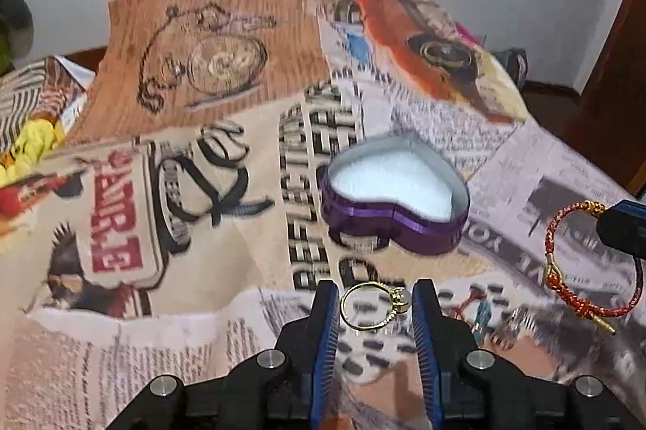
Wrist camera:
How much is the width of the purple heart-shaped tin?
A) 67 mm B) 43 mm C) 104 mm D) 28 mm
Answer: C)
What depth would a depth sensor at the camera report for the newspaper-print blanket seen at (157, 250)?
A) 418 mm B) 217 mm
Answer: B)
For this image, determine the depth of the purple heart-shaped tin.
A) 589 mm B) 226 mm C) 365 mm
Answer: B)
How far from the purple heart-shaped tin seen at (433, 229) is the newspaper-print blanket seen at (157, 250)?
A) 191 mm B) 22 mm C) 93 mm D) 45 mm
Answer: A)
